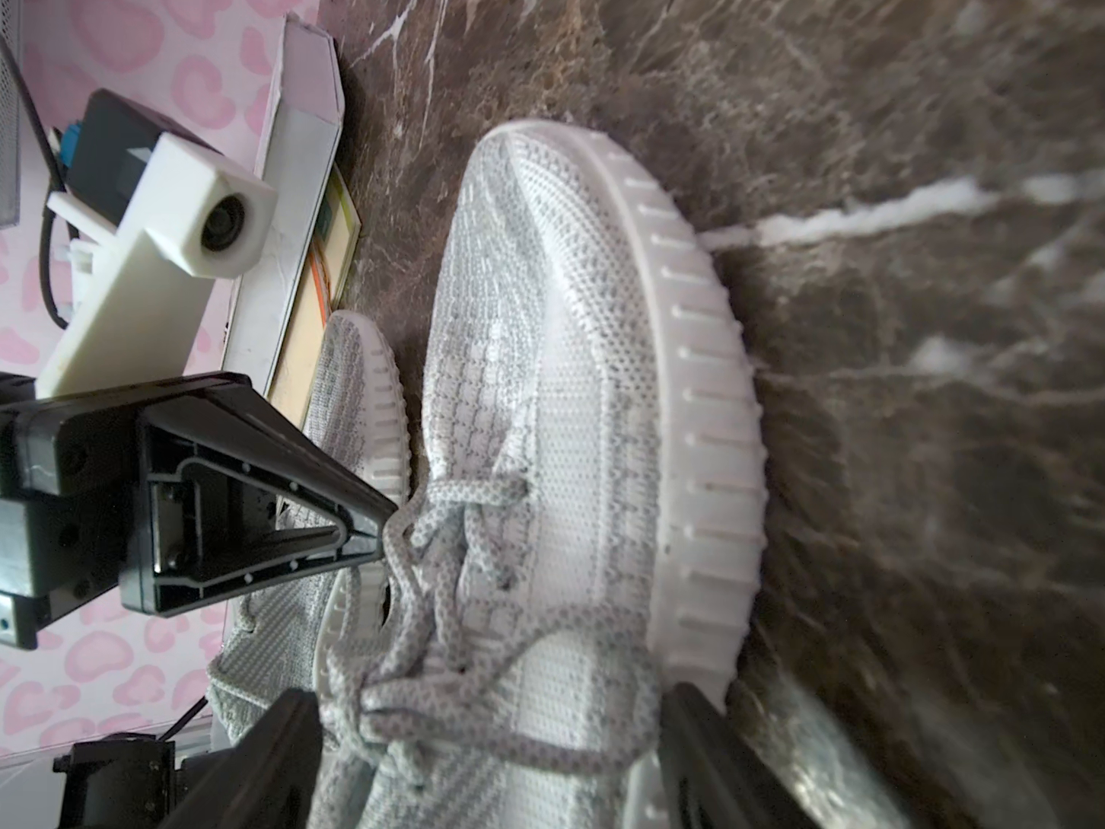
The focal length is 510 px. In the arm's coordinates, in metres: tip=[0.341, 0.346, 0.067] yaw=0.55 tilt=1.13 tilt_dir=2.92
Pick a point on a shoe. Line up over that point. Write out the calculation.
Shoe: at (574, 543)
Spot straight below the gripper: (492, 716)
Error right in the image ≈ 0.010 m
Error up in the image ≈ 0.029 m
Image right, in the arm's axes = (cos(yaw), sin(yaw)) = (cos(0.55), sin(0.55)) = (0.853, 0.523)
Image up, in the arm's axes = (-sin(yaw), cos(yaw)) = (-0.523, 0.853)
Move = error right × image right + error up × image up = 0.010 × (0.853, 0.523) + 0.029 × (-0.523, 0.853) = (-0.007, 0.030) m
Goal = tip + move = (0.341, 0.346) + (-0.007, 0.030) = (0.334, 0.376) m
Length of the move = √((-0.007)² + 0.030²) = 0.031 m
Lined up before the move (within 0.02 m)? 0.031 ≥ 0.02, so no
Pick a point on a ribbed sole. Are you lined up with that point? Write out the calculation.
Ribbed sole: at (711, 448)
Spot straight below the gripper: (492, 716)
Error right in the image ≈ 0.031 m
Error up in the image ≈ 0.045 m
Image right, in the arm's axes = (cos(yaw), sin(yaw)) = (cos(0.55), sin(0.55)) = (0.853, 0.523)
Image up, in the arm's axes = (-sin(yaw), cos(yaw)) = (-0.523, 0.853)
Move = error right × image right + error up × image up = 0.031 × (0.853, 0.523) + 0.045 × (-0.523, 0.853) = (0.003, 0.055) m
Goal = tip + move = (0.341, 0.346) + (0.003, 0.055) = (0.344, 0.401) m
Length of the move = √(0.003² + 0.055²) = 0.055 m
Lined up (within 0.02 m)? 0.055 ≥ 0.02, so no
